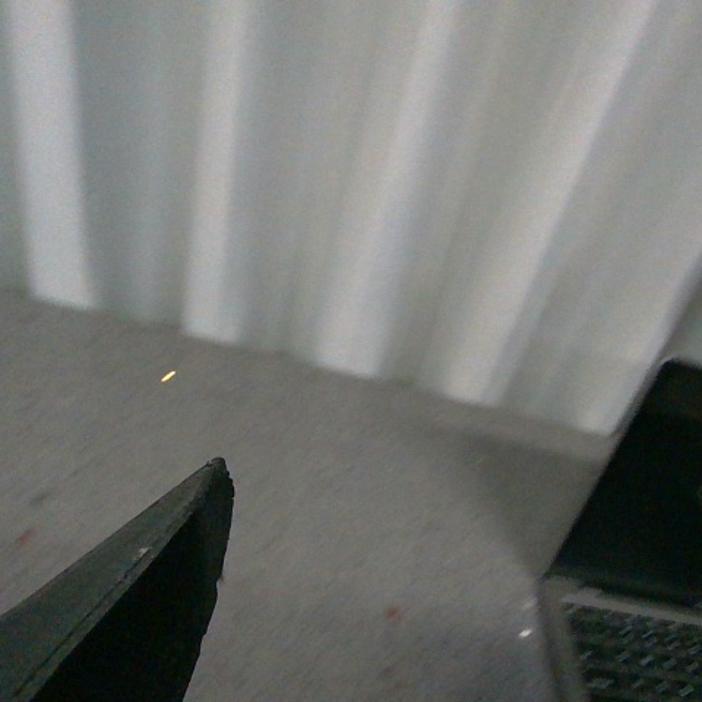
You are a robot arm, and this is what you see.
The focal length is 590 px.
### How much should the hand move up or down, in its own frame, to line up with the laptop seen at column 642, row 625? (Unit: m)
0.342 m down

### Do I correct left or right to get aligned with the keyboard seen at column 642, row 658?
right

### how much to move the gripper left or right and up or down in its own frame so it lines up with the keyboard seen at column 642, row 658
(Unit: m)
0.159 m right, 0.337 m down

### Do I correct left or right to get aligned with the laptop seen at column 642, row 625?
right

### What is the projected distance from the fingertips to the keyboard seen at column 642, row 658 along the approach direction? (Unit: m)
approximately 0.183 m

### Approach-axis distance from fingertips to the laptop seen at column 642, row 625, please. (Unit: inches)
approximately 8.4 in

